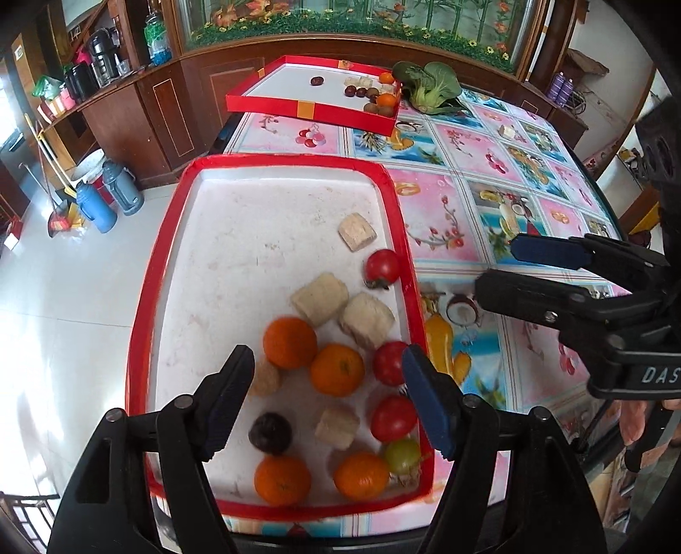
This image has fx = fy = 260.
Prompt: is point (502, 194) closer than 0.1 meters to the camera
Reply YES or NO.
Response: NO

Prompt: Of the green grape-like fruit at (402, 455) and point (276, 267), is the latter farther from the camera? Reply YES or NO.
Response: YES

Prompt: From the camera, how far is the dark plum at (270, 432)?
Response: About 0.134 meters from the camera.

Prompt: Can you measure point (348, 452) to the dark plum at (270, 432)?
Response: Somewhere around 0.058 meters.

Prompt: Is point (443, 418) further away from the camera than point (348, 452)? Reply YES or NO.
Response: NO

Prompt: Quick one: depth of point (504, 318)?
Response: The depth is 0.207 meters.

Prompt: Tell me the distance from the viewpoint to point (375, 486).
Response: Roughly 0.120 meters from the viewpoint.

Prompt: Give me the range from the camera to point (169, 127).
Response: Its depth is about 1.024 meters.

